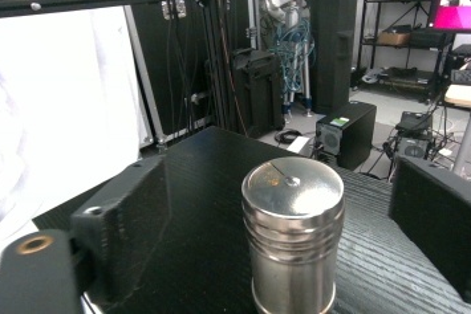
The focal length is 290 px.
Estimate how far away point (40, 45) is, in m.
1.323
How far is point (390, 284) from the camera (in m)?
0.157
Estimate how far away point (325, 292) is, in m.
0.126
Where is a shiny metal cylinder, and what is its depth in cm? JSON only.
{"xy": [291, 237], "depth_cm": 10.2}
